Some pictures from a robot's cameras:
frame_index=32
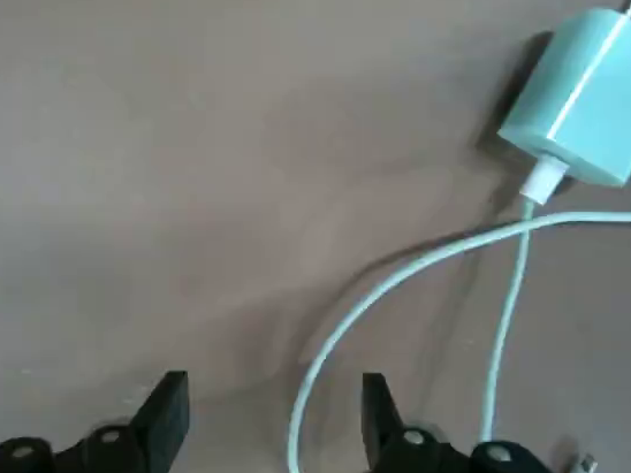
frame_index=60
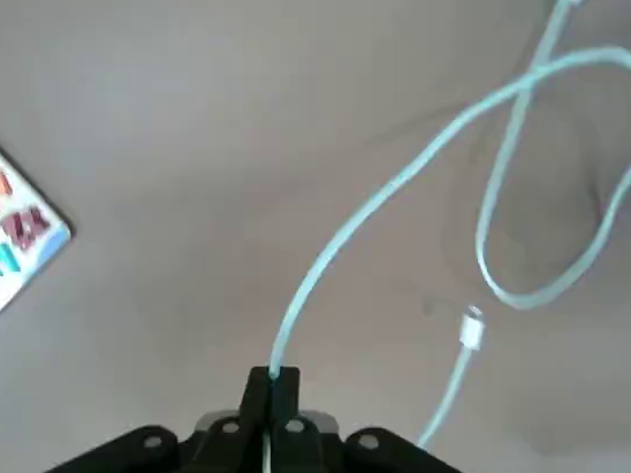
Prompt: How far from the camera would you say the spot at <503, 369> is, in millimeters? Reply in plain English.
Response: Roughly 397 millimetres.

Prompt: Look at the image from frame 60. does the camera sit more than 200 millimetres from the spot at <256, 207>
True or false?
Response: True

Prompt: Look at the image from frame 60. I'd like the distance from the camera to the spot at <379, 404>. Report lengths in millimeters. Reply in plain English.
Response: Approximately 441 millimetres.

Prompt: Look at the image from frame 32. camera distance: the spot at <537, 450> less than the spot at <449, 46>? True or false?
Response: False

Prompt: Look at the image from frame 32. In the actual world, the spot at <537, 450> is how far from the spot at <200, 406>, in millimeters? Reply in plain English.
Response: Around 151 millimetres, point to point.

